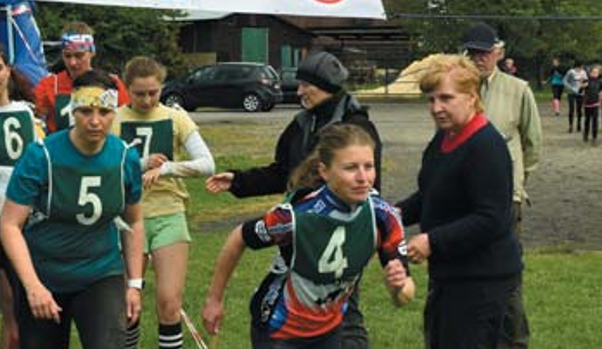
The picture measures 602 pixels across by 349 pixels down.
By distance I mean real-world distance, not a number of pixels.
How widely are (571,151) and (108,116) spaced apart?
780 inches

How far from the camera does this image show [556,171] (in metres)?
20.4

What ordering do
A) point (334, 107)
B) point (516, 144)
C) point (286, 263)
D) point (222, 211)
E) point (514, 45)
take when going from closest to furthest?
point (286, 263)
point (334, 107)
point (516, 144)
point (222, 211)
point (514, 45)

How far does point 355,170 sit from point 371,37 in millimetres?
69393

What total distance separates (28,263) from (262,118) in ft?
94.8

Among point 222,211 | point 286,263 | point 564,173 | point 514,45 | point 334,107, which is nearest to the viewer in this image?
point 286,263

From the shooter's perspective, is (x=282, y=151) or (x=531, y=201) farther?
(x=531, y=201)

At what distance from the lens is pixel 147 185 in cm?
627

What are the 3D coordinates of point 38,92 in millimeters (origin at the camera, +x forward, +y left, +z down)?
(7318, 1642, -519)

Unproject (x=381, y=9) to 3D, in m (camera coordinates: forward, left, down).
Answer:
(8.74, -0.58, -1.20)

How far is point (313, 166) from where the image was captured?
4.69 metres

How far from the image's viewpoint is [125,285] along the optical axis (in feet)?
17.3

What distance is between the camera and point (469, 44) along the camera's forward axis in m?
6.90

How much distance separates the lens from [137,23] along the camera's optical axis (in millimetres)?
48775

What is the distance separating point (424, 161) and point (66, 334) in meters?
1.88

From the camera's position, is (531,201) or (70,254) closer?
(70,254)

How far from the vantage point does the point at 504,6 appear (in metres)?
55.2

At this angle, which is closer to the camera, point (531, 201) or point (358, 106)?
point (358, 106)

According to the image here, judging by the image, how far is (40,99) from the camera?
7.26m

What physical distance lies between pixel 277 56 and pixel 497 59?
5723cm

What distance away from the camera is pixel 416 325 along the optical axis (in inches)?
352

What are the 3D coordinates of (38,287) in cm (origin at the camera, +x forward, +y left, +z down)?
(473, 107, 46)

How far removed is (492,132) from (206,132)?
908 inches
